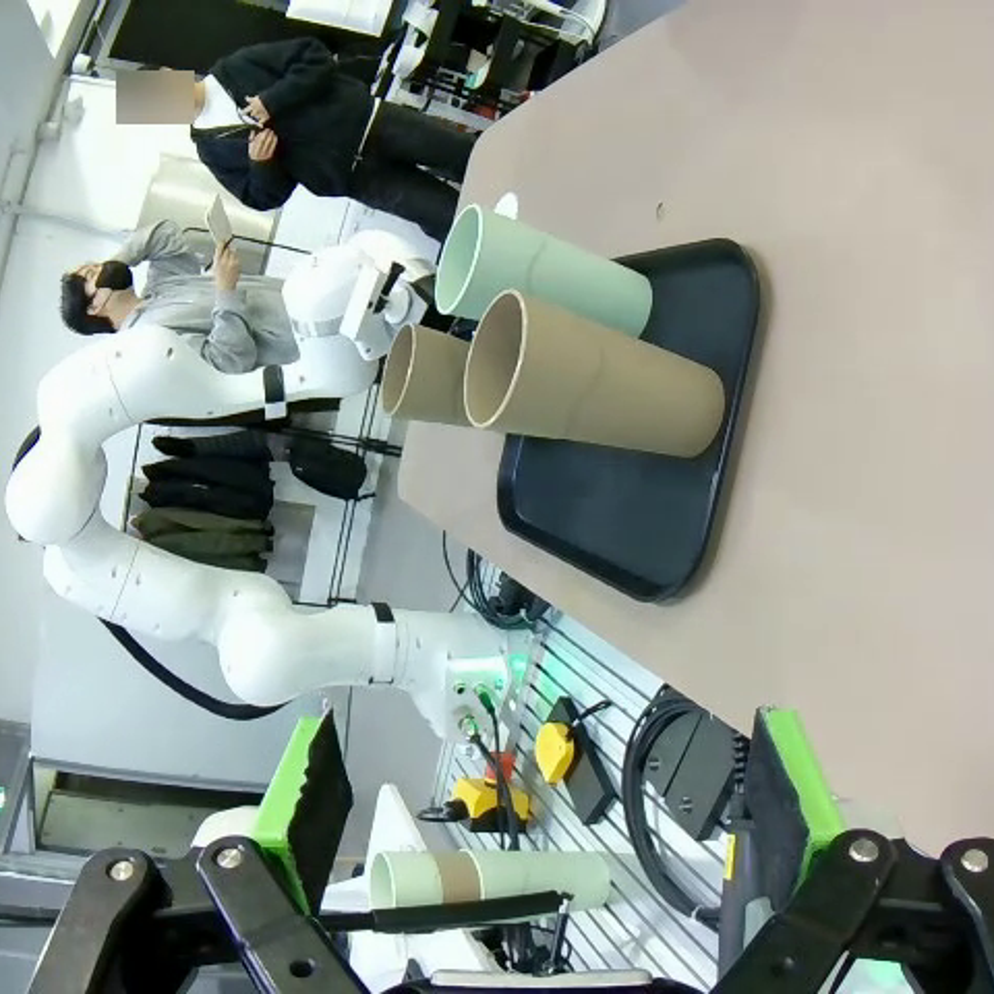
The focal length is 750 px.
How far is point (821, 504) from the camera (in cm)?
40.8
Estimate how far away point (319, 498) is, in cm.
437.2
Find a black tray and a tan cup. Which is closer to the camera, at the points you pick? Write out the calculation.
Black tray: pixel (628, 516), depth ≈ 57.9 cm
Tan cup: pixel (549, 373), depth ≈ 42.2 cm
Depths: 42.2 < 57.9
Closer: tan cup
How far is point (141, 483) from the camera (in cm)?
380.3
